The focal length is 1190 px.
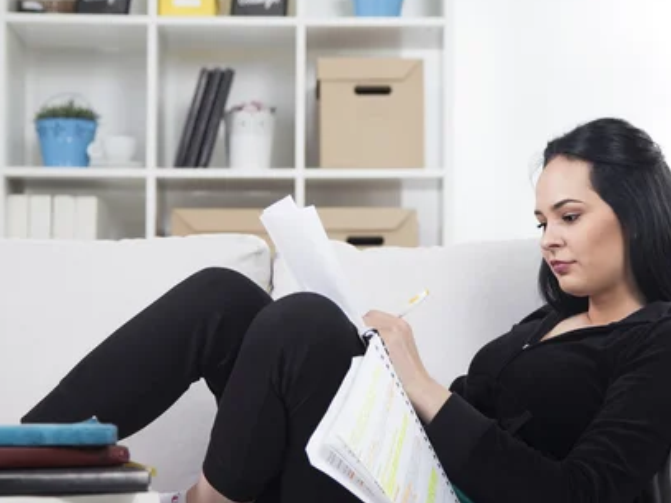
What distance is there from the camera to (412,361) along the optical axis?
4.59 ft

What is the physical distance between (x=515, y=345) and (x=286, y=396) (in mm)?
527

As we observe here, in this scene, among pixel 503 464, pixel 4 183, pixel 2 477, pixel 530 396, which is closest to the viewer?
pixel 2 477

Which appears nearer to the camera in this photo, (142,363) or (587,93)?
(142,363)

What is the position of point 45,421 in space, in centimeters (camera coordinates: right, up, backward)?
(-34, -20, -142)

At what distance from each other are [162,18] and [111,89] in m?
0.38

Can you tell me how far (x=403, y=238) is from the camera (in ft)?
10.6

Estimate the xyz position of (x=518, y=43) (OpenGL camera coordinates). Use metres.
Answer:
(0.54, 0.62, -3.52)

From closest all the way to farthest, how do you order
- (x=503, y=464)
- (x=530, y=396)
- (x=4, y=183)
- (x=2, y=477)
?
(x=2, y=477) → (x=503, y=464) → (x=530, y=396) → (x=4, y=183)

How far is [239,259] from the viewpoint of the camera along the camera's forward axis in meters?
2.05

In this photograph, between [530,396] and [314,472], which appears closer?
[314,472]

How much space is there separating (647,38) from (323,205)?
107 cm

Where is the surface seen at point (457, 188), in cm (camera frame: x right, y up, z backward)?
(36, 18, -349)

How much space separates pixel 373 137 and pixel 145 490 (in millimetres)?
2336

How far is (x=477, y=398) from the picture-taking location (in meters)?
1.72

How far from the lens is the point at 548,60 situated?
3.50 m

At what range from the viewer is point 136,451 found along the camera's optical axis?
187 cm

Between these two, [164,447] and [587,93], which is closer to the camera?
[164,447]

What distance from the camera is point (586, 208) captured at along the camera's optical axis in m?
1.64

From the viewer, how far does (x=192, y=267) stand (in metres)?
2.01

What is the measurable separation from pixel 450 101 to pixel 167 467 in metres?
1.77

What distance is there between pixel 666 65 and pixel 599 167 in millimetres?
1911

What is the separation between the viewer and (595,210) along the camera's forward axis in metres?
1.64
